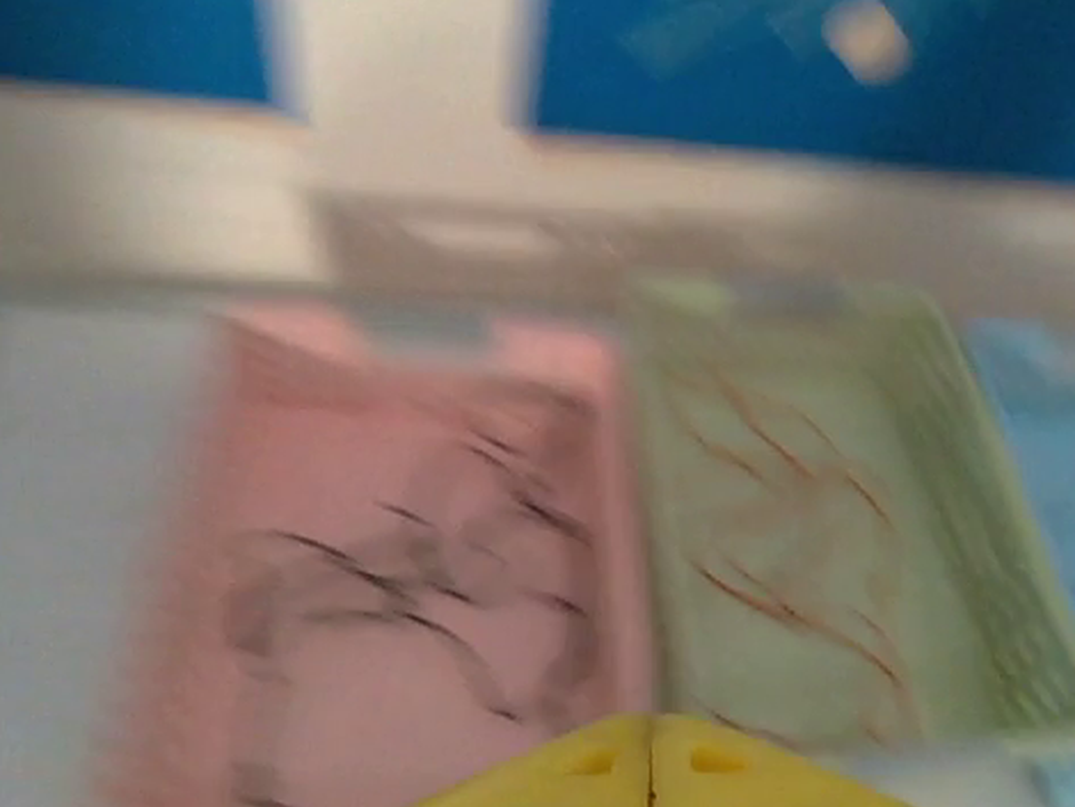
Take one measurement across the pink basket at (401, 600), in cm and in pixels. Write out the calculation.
Physical size ≈ 22.2 cm
Edge pixels: (146, 614), (648, 652)
Size in pixels = sqrt((648 - 146)^2 + (652 - 614)^2) = 503 px
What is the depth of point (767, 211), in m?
0.60
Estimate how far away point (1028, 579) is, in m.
0.48
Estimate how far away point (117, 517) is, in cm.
47.9
